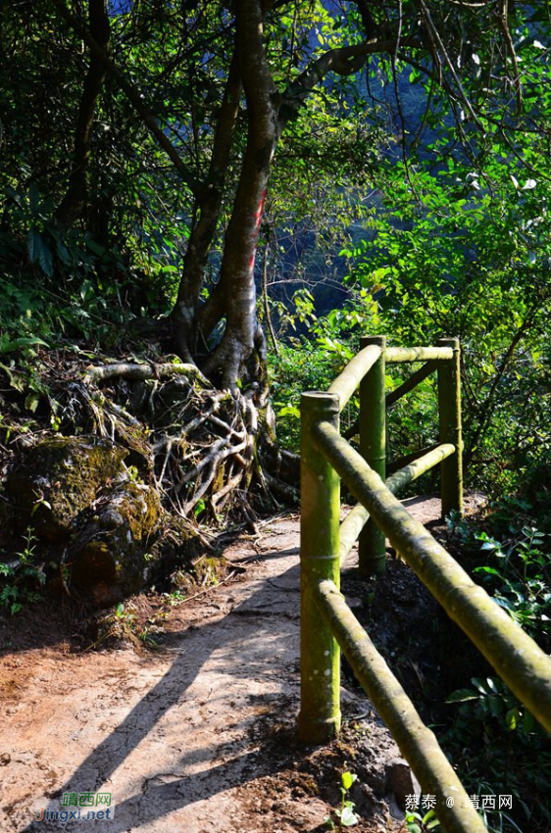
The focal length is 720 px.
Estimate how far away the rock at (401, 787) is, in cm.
199.4
